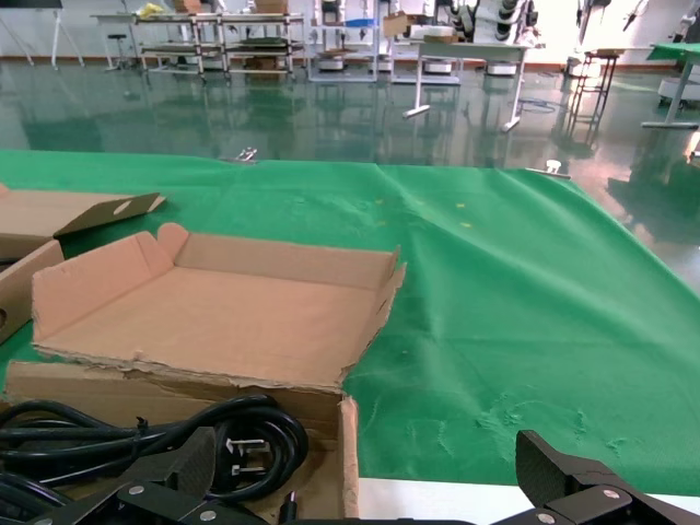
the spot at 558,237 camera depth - 20.0 in
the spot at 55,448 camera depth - 9.7 in
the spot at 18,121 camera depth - 141.7 in
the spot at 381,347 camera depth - 14.0 in
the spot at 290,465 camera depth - 9.7 in
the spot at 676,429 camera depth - 11.1 in
